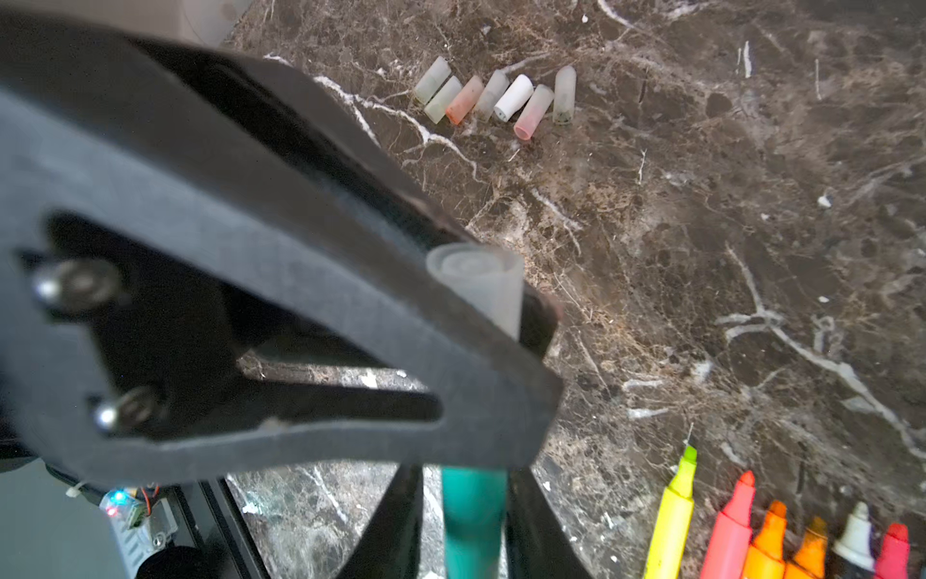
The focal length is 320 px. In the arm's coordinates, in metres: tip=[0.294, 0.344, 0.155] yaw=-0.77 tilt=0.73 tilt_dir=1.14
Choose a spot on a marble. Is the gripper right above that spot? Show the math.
Marble: pixel (741, 332)
Where the gripper would land: (520, 409)
Offset right in the image ≈ 0.136 m
Offset up in the image ≈ 0.048 m
Image right, in the arm's axes = (cos(yaw), sin(yaw)) = (cos(-0.77), sin(-0.77)) = (0.718, -0.696)
Image up, in the arm's axes = (-sin(yaw), cos(yaw)) = (0.696, 0.718)
Move = offset right × image right + offset up × image up = 0.136 × (0.718, -0.696) + 0.048 × (0.696, 0.718) = (0.131, -0.060) m
Goal = tip + move = (0.294, 0.344) + (0.131, -0.060) = (0.425, 0.284) m
Distance to move = √(0.131² + (-0.060)²) = 0.144 m
Lined up (within 0.02 m)? 0.144 ≥ 0.02, so no
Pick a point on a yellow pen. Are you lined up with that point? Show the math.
Yellow pen: pixel (676, 507)
Where the gripper would land: (520, 409)
Offset right in the image ≈ 0.088 m
Offset up in the image ≈ -0.044 m
Image right, in the arm's axes = (cos(yaw), sin(yaw)) = (cos(-0.77), sin(-0.77)) = (0.718, -0.696)
Image up, in the arm's axes = (-sin(yaw), cos(yaw)) = (0.696, 0.718)
Move = offset right × image right + offset up × image up = 0.088 × (0.718, -0.696) + (-0.044) × (0.696, 0.718) = (0.033, -0.093) m
Goal = tip + move = (0.294, 0.344) + (0.033, -0.093) = (0.327, 0.251) m
Distance to move = √(0.033² + (-0.093)²) = 0.099 m
Lined up (within 0.02 m)? 0.099 ≥ 0.02, so no
